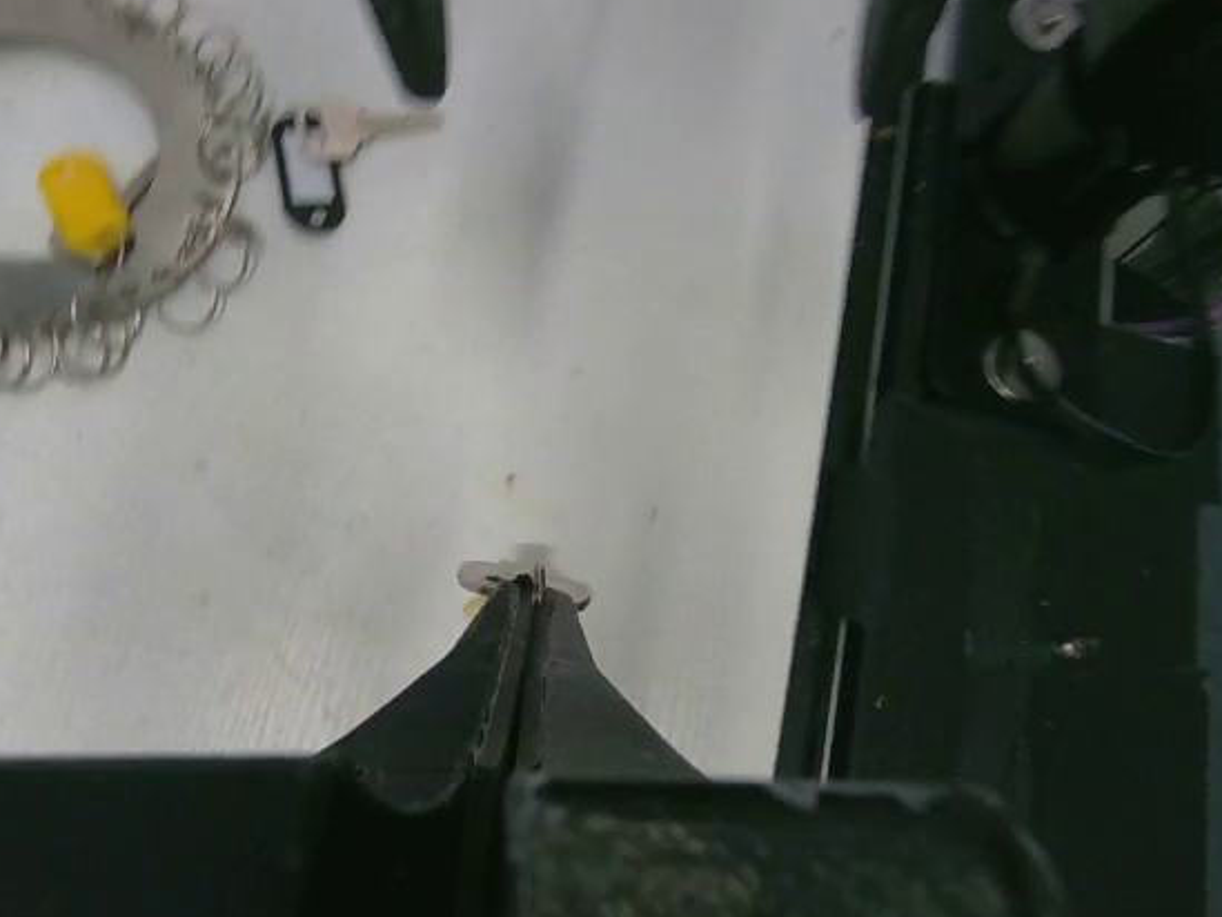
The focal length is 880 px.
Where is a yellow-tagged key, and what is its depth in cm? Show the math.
Pixel: (87, 208)
Endpoints: (54, 220), (119, 192)
Size in pixels = √((119 - 54)² + (220 - 192)²) = 71 px
Physical size ≈ 2.3 cm
Distance from the camera = focal length · physical size / size in pixels = 880 · 2.3 / 71 = 28.5 cm
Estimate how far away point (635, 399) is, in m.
0.313
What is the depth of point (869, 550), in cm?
31.4
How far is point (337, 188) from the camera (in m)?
0.313
